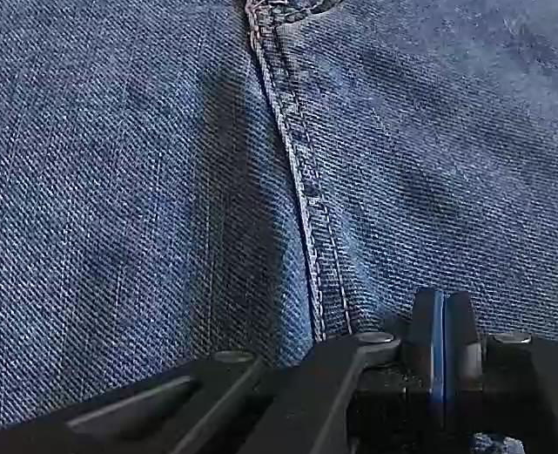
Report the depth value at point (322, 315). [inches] 6.2
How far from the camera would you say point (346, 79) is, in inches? 7.5
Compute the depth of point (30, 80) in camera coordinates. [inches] 7.2
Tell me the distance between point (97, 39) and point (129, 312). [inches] 3.4
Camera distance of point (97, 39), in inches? 7.6
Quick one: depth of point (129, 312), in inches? 6.2
